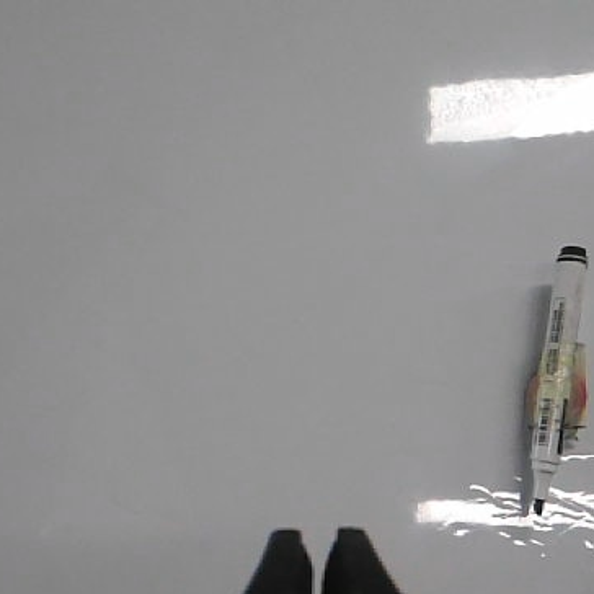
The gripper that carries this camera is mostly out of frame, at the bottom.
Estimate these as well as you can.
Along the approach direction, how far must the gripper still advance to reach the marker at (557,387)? 27.1 cm
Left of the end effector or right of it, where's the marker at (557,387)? right
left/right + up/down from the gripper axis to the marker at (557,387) right: 12.3 cm, down: 8.2 cm
